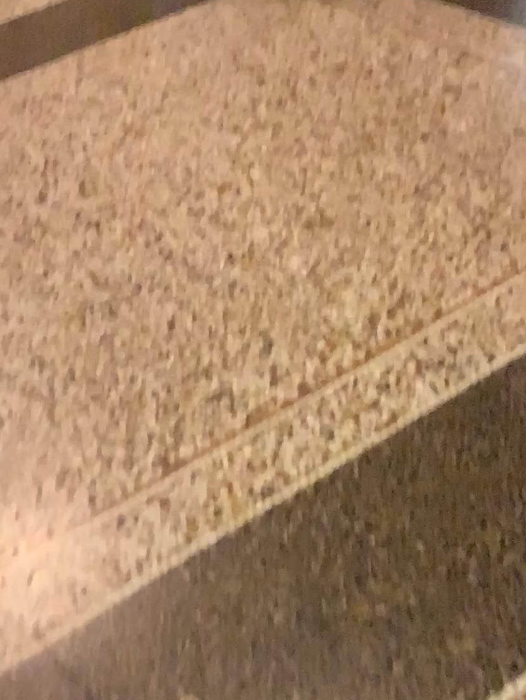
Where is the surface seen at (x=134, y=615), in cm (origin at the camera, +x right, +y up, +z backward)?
(-20, -42, -158)

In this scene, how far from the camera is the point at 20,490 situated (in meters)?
1.86

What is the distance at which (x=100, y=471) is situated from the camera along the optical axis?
73.1 inches

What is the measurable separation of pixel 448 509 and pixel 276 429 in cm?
38

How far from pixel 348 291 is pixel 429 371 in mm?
329

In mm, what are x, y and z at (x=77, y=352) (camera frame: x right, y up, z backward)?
(-391, -7, -2153)

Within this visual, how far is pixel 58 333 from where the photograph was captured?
2.22 metres

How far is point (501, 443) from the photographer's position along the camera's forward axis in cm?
172

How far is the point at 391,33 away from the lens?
10.4 ft

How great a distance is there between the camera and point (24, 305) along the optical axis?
2329 millimetres

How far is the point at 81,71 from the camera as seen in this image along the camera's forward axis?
133 inches

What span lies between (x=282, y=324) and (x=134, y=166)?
88cm

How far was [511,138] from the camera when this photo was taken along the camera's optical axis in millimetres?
2534

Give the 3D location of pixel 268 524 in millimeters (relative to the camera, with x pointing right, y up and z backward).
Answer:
(8, -292, -1680)

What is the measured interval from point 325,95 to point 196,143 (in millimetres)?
407

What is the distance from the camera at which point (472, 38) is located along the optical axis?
120 inches
